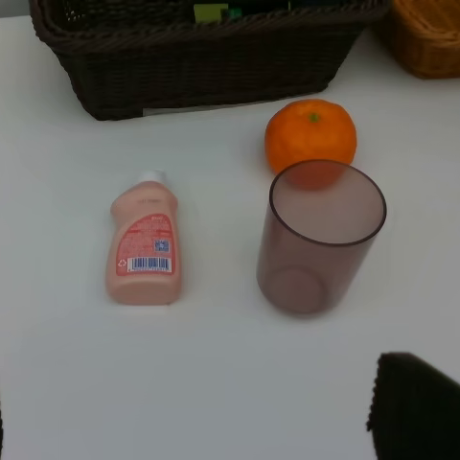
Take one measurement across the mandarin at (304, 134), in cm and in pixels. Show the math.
Physical size ≈ 7.2 cm
Opposite edges: (264, 140), (354, 128)
Size in pixels = √((354 − 264)² + (140 − 128)²) = 91 px
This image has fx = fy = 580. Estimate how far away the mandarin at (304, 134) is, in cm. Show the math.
Distance from the camera = focal length × physical size ÷ size in pixels = 580 × 7.2 ÷ 91 = 45.9 cm
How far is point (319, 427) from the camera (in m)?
0.37
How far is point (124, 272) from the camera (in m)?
0.40
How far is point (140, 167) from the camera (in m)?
0.50
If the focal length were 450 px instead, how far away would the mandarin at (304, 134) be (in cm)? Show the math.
Distance from the camera = focal length × physical size ÷ size in pixels = 450 × 7.2 ÷ 91 = 35.6 cm
